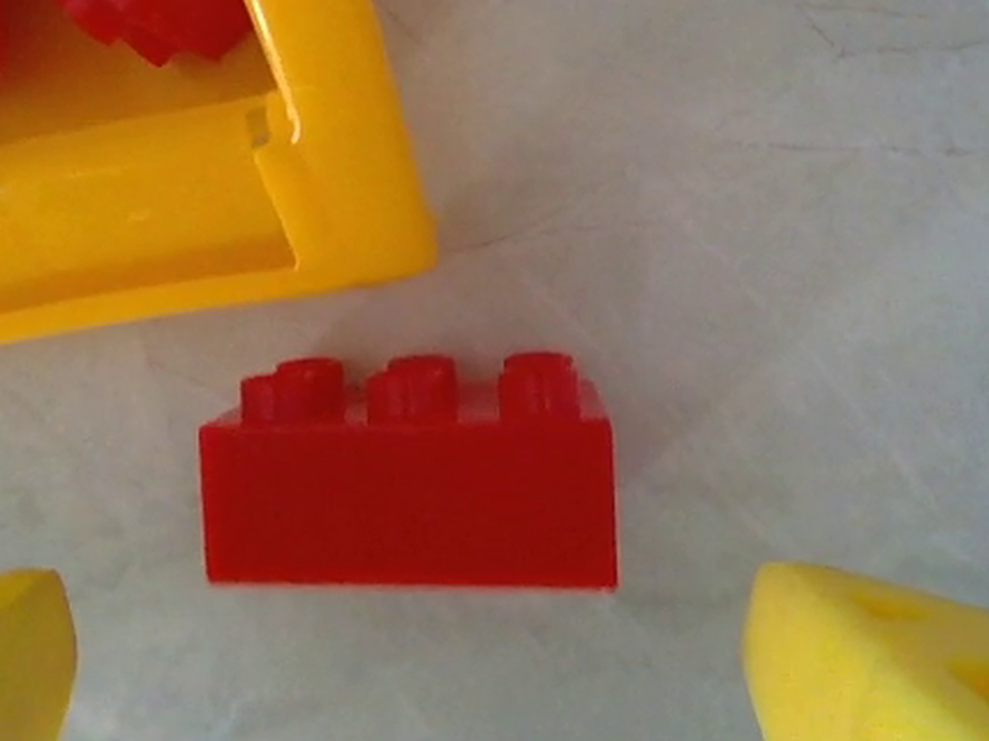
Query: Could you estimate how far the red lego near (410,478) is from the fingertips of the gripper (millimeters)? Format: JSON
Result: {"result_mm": 15}
